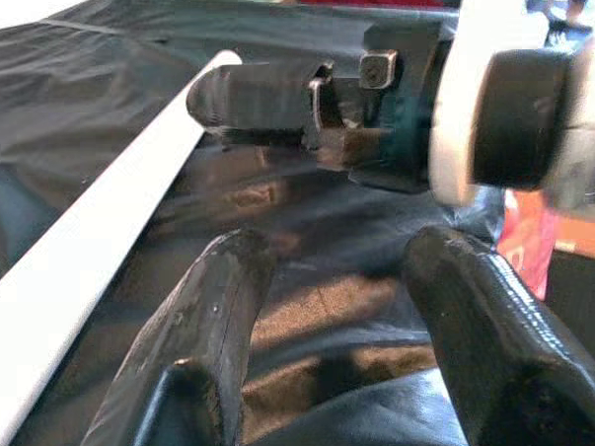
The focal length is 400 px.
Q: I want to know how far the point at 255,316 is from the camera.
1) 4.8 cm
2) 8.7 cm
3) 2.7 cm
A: 2) 8.7 cm
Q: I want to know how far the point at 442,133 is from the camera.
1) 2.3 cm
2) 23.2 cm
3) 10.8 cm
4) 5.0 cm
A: 3) 10.8 cm
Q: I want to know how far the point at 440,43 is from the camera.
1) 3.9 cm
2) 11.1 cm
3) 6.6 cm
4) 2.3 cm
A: 2) 11.1 cm
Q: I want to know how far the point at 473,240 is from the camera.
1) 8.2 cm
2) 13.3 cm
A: 1) 8.2 cm
